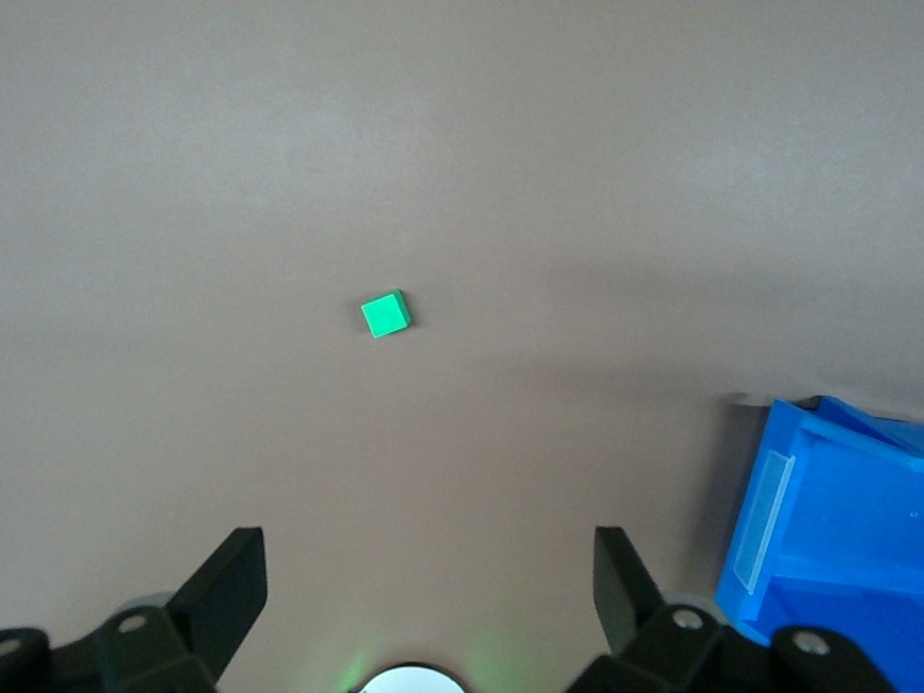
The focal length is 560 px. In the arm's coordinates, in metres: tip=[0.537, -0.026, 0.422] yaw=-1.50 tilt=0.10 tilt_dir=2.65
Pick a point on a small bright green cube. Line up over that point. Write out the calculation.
Small bright green cube: pixel (386, 314)
Spot straight below the gripper: (478, 342)
Gap right in the image ~ -0.087 m
Gap up in the image ~ 0.035 m
Image right, in the arm's axes = (cos(yaw), sin(yaw)) = (cos(-1.50), sin(-1.50)) = (0.071, -0.997)
Image up, in the arm's axes = (-sin(yaw), cos(yaw)) = (0.997, 0.071)
Move = gap right * image right + gap up * image up = -0.087 * (0.071, -0.997) + 0.035 * (0.997, 0.071) = (0.029, 0.089) m
Goal = tip + move = (0.537, -0.026) + (0.029, 0.089) = (0.566, 0.063) m
Distance to move = sqrt(0.029**2 + 0.089**2) = 0.094 m
Lined up before moving (within 0.02 m)? 0.094 >= 0.02, so no
